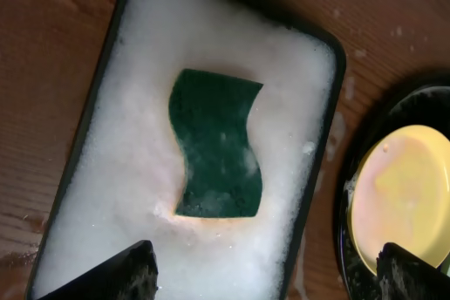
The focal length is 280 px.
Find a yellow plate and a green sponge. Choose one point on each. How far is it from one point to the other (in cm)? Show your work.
Yellow plate: at (409, 199), depth ~ 34.6 cm
Green sponge: at (211, 98), depth ~ 22.0 cm
Gap in the image plane ~ 23.8 cm
Depth gap = 34.6 - 22.0 = 12.6 cm
Total distance = sqrt(gap in the image plane**2 + depth gap**2) = sqrt(23.8**2 + 12.6**2) = 26.9 cm
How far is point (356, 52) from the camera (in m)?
0.312
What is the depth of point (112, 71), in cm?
19.9
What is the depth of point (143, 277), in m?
0.088
